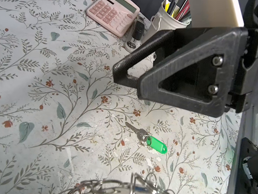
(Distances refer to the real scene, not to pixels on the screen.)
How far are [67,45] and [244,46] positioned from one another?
35.5 cm

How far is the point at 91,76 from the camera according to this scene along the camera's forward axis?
369mm

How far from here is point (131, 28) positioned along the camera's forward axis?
54.9 cm

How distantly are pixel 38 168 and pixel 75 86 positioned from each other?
159 millimetres

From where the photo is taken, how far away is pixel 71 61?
37.0cm

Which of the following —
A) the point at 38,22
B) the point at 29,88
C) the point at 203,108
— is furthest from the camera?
the point at 38,22

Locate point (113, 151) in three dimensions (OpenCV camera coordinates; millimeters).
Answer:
(-27, 90, 292)

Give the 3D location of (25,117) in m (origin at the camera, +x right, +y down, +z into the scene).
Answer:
(-0.162, 0.032, 0.262)

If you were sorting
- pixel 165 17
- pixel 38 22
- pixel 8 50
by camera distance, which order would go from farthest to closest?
pixel 165 17
pixel 38 22
pixel 8 50

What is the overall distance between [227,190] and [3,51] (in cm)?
51.9

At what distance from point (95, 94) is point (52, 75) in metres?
0.089

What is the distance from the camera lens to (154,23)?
18.92 inches

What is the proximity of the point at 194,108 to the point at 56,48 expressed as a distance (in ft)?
1.096

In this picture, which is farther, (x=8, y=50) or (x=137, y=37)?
(x=137, y=37)

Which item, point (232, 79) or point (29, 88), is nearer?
point (232, 79)

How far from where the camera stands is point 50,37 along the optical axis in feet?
1.259

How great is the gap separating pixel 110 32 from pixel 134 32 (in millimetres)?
78

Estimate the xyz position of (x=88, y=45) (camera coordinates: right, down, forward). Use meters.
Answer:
(-0.100, -0.118, 0.424)

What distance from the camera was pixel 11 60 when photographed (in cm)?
30.9

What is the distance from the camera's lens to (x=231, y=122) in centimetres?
50.5

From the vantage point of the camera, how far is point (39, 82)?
307 millimetres

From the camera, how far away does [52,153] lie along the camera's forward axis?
24.8 centimetres

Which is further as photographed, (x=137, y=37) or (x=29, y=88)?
(x=137, y=37)
